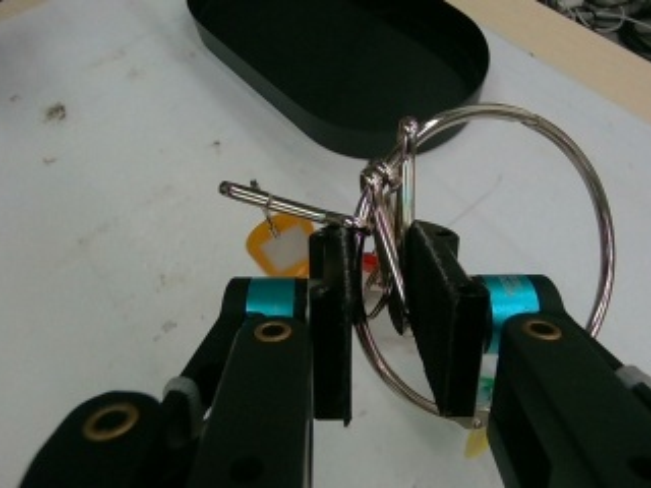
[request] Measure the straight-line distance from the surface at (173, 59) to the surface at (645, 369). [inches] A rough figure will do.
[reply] 17 inches
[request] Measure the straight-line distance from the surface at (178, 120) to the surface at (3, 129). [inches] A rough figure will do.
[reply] 6 inches
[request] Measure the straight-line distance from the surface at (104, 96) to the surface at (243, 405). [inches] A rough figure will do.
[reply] 16 inches
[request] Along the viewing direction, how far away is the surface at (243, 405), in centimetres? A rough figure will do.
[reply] 5 centimetres
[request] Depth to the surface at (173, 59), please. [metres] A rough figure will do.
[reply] 0.40 metres
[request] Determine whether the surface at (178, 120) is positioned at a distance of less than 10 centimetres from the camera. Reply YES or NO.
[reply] NO
